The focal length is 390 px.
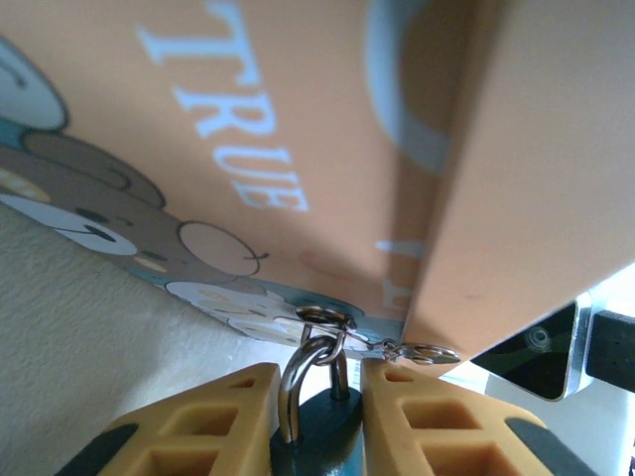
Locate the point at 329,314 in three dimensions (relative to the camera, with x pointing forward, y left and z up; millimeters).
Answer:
(75, -3, -15)

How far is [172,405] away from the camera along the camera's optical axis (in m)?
0.070

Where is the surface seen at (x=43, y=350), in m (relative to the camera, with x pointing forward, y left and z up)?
(0.066, 0.047, -0.020)

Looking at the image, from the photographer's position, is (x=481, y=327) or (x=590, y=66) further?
(x=481, y=327)

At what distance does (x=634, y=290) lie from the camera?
0.411 ft

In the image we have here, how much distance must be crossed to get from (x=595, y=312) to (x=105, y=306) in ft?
0.491

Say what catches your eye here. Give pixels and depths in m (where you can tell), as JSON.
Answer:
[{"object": "cat-print box", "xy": [298, 119], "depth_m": 0.032}, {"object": "small ring", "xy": [323, 319]}]

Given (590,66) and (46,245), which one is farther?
(46,245)

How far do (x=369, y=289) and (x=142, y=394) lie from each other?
69 millimetres

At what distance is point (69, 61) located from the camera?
31 millimetres

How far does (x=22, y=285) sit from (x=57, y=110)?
0.125 ft

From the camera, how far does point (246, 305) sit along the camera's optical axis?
0.092m

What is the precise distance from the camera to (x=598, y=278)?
43mm

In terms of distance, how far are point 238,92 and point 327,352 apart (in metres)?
0.057

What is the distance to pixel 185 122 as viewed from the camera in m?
0.035

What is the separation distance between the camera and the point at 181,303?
0.106 meters

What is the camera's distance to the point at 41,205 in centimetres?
5.8

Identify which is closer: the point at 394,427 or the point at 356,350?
the point at 394,427
